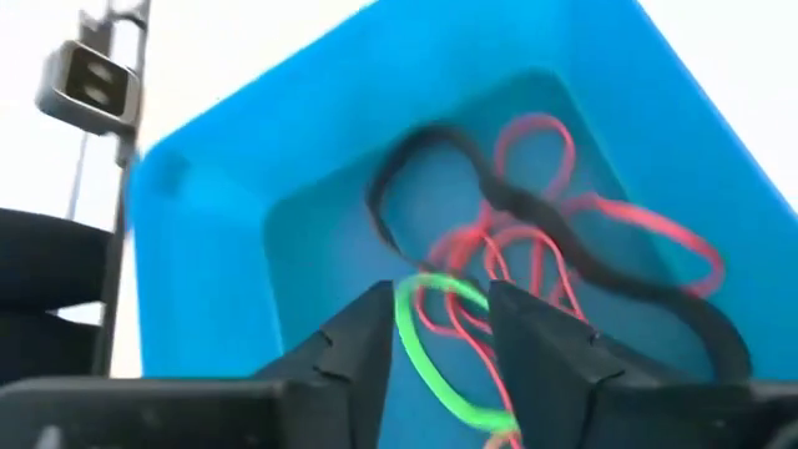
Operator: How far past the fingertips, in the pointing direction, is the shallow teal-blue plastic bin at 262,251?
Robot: about 9.6 cm
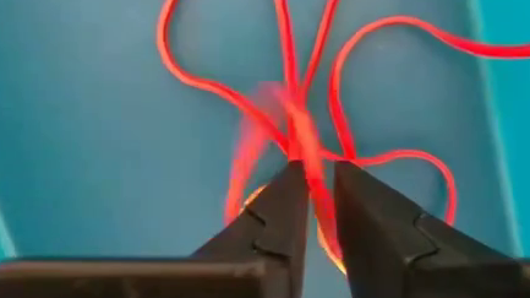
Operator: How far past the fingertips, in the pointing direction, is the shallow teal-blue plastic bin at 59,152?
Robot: about 1.6 cm
